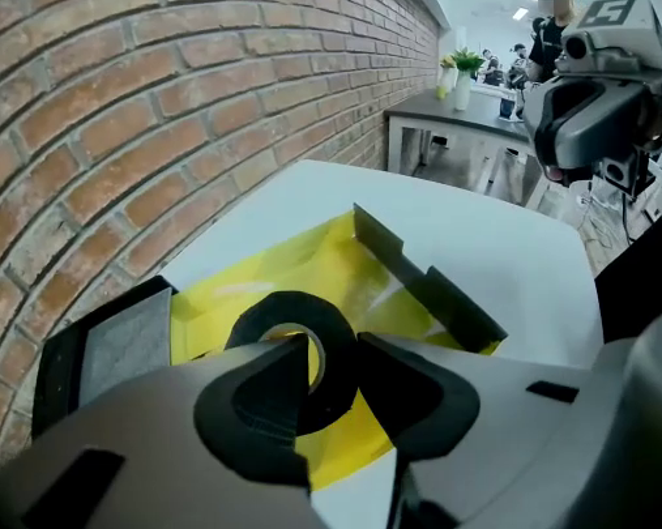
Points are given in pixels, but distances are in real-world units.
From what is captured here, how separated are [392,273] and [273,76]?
423mm

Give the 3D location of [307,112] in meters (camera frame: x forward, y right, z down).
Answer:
(0.391, -0.057, -0.363)

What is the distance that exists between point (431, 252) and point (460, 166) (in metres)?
2.087

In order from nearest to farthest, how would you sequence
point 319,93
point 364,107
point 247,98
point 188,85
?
point 188,85
point 247,98
point 319,93
point 364,107

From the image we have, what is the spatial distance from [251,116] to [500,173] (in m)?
2.350

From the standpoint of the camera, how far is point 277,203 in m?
0.334

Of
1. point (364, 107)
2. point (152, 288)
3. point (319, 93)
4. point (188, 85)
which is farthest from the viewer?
point (364, 107)

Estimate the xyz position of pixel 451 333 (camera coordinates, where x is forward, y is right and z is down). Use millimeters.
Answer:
(163, 109, 66)

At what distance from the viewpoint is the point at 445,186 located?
303mm

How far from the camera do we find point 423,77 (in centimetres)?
103.3

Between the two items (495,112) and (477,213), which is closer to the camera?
(477,213)

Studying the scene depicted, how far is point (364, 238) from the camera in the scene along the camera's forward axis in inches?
9.11

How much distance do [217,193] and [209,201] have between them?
20 millimetres

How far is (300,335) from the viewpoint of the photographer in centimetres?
10.0

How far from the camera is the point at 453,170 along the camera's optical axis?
160.7cm

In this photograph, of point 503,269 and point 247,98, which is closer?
point 503,269

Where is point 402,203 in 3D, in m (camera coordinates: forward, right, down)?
(0.290, 0.114, -0.095)

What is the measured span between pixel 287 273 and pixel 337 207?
5.56 inches

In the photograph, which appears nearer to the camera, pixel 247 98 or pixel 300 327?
pixel 300 327

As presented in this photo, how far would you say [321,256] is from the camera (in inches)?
9.34

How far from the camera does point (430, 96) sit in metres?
0.898

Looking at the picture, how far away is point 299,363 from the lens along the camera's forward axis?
9.1 centimetres

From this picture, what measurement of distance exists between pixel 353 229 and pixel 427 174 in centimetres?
178.6
